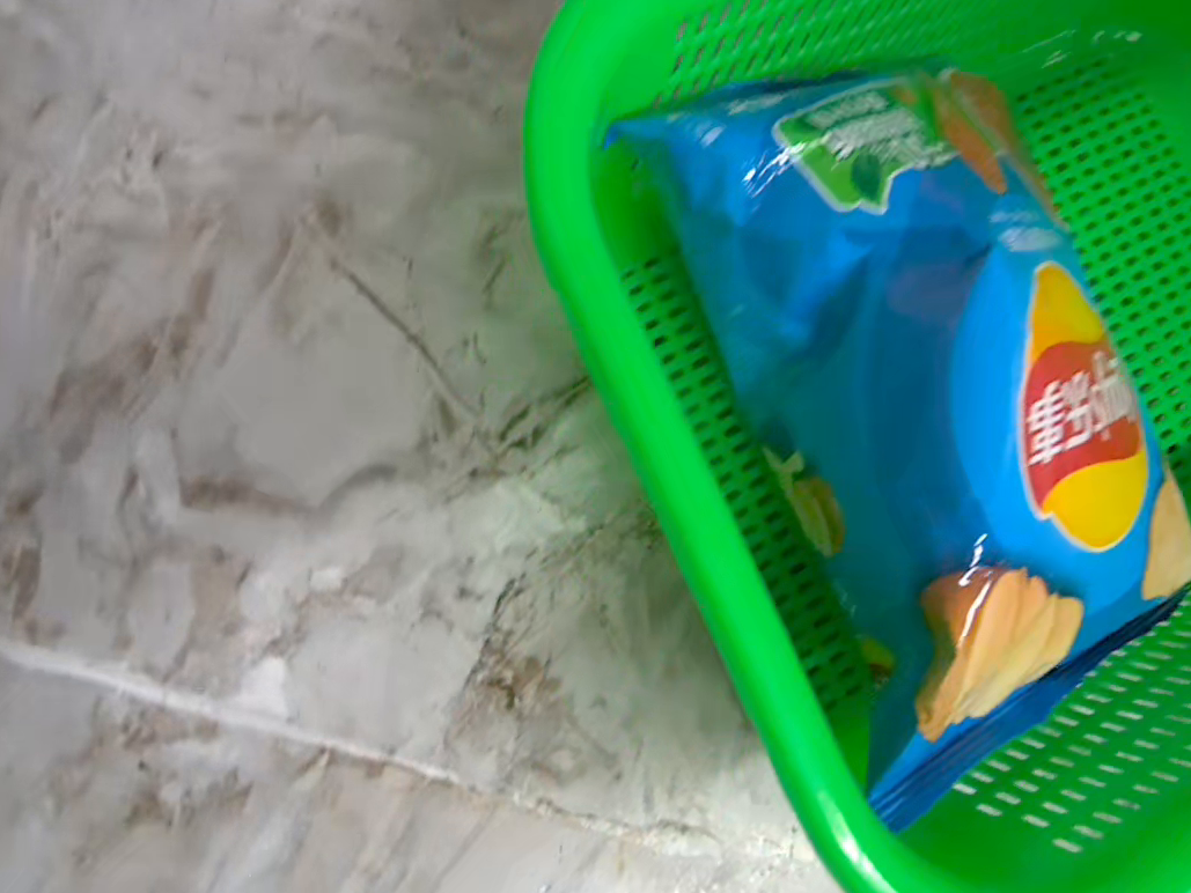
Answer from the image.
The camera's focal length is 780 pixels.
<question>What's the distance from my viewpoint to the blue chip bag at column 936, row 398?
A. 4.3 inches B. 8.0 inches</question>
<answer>B</answer>
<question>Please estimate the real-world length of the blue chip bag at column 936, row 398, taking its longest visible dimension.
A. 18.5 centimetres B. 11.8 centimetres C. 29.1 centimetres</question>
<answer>A</answer>
